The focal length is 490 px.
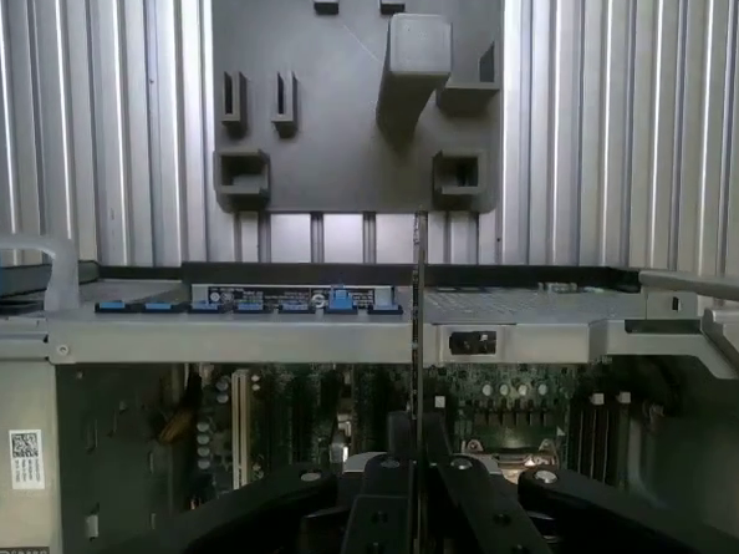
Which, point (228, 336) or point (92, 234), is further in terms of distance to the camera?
point (92, 234)

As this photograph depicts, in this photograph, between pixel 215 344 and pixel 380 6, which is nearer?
pixel 215 344

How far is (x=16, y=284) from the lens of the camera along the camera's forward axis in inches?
10.09

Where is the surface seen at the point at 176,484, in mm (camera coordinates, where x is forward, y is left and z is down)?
(337, 133, 143)

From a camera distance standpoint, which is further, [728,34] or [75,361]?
[728,34]

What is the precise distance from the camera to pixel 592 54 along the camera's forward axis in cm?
36.6

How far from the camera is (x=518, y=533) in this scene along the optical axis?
7.8 cm

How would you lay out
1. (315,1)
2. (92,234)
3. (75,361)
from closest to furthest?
(75,361)
(315,1)
(92,234)

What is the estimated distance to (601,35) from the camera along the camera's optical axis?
1.203ft

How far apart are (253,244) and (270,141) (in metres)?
0.077

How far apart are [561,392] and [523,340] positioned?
0.186 m

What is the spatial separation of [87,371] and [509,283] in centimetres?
27.0

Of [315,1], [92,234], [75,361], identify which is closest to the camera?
[75,361]

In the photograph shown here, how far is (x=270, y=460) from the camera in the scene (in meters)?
0.355

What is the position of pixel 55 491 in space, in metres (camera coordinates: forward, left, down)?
(0.209, 0.134, 0.091)

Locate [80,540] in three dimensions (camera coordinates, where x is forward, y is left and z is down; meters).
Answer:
(0.225, 0.133, 0.121)

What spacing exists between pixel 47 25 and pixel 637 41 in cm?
43.5

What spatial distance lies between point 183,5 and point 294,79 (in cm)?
9.8

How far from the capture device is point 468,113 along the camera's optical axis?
35.7 centimetres

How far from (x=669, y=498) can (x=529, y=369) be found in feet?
0.401

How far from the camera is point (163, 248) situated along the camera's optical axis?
365 millimetres

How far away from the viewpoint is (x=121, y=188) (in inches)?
14.16

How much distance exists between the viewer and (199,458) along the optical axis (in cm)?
35.4
